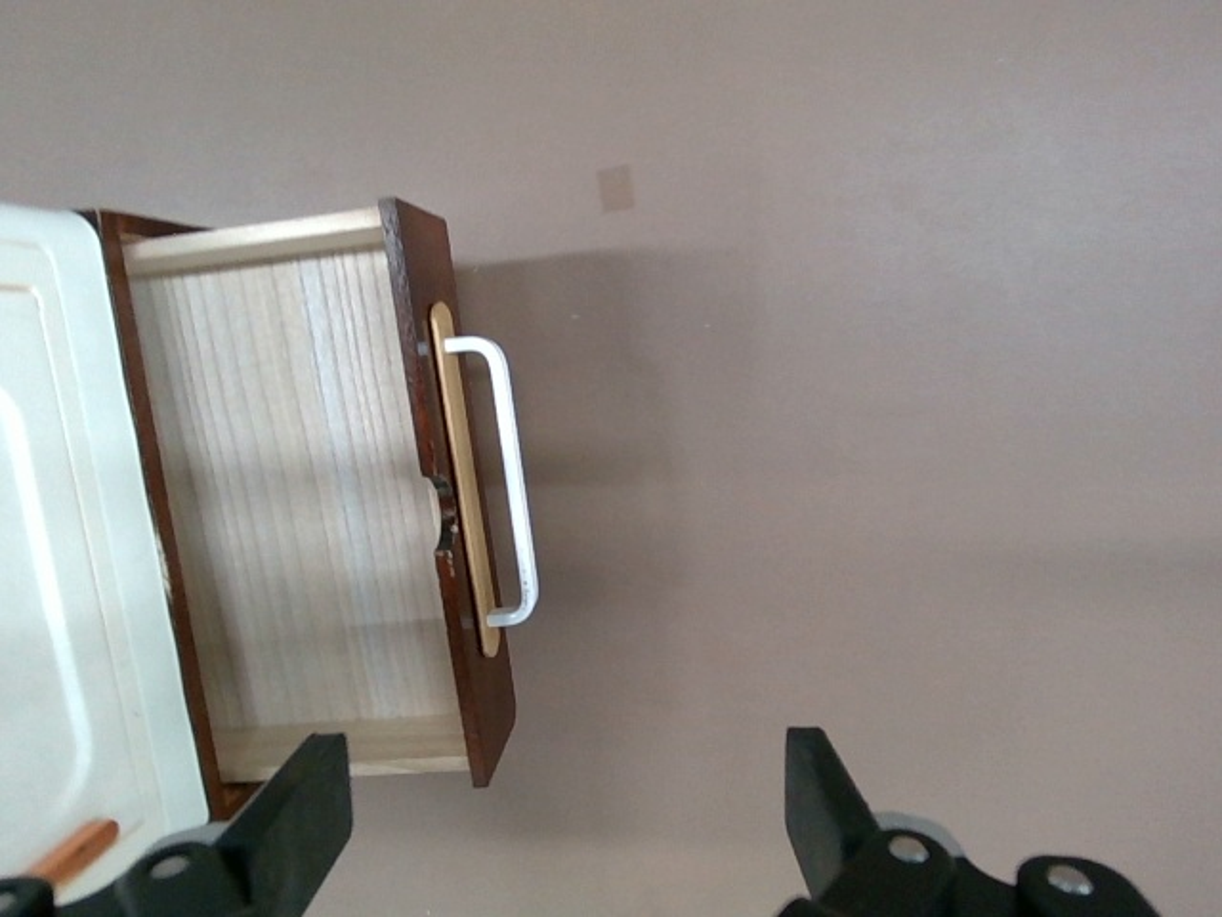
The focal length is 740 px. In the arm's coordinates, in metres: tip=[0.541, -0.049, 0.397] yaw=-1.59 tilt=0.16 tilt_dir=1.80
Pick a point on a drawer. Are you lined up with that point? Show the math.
Drawer: at (287, 497)
Spot straight below the gripper: (677, 431)
Offset right in the picture: about -0.229 m
Offset up in the picture: about -0.022 m
Picture right, in the arm's axes = (cos(yaw), sin(yaw)) = (cos(-1.59), sin(-1.59)) = (-0.019, -1.000)
Picture up, in the arm's axes = (-sin(yaw), cos(yaw)) = (1.000, -0.019)
Move = offset right * picture right + offset up * picture up = -0.229 * (-0.019, -1.000) + (-0.022) * (1.000, -0.019) = (-0.018, 0.229) m
New position = tip + move = (0.541, -0.049) + (-0.018, 0.229) = (0.523, 0.180) m
Length of the move = sqrt((-0.018)^2 + 0.229^2) = 0.230 m
Lined up (within 0.02 m)? 0.230 >= 0.02, so no
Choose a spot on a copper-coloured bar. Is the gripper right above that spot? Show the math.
Copper-coloured bar: at (77, 851)
Spot straight below the gripper: (677, 431)
Offset right in the picture: about -0.259 m
Offset up in the picture: about -0.157 m
Picture right, in the arm's axes = (cos(yaw), sin(yaw)) = (cos(-1.59), sin(-1.59)) = (-0.019, -1.000)
Picture up, in the arm's axes = (-sin(yaw), cos(yaw)) = (1.000, -0.019)
Move = offset right * picture right + offset up * picture up = -0.259 * (-0.019, -1.000) + (-0.157) * (1.000, -0.019) = (-0.152, 0.262) m
New position = tip + move = (0.541, -0.049) + (-0.152, 0.262) = (0.389, 0.213) m
Length of the move = sqrt((-0.152)^2 + 0.262^2) = 0.303 m
Lined up (within 0.02 m)? 0.303 >= 0.02, so no
